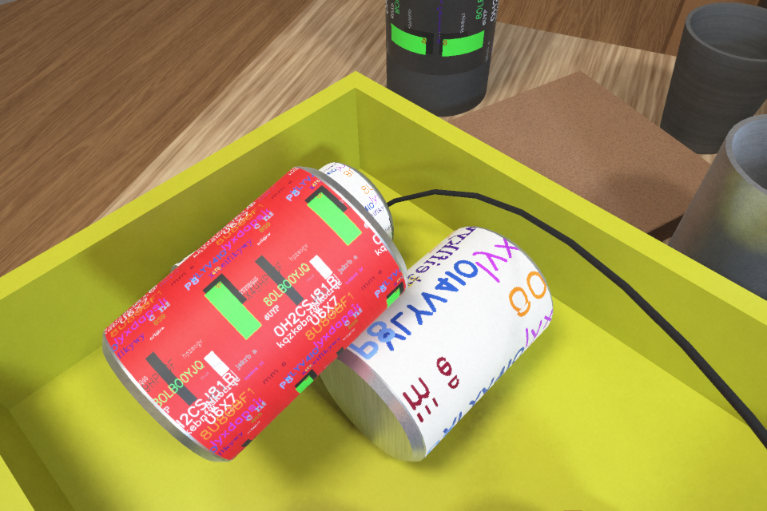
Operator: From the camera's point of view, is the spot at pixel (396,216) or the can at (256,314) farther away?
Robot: The spot at pixel (396,216)
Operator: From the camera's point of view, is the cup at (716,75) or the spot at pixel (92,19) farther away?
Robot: The spot at pixel (92,19)
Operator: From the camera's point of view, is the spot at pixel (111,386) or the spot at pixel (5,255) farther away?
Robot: The spot at pixel (5,255)
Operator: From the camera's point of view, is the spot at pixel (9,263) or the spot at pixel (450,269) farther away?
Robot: The spot at pixel (9,263)
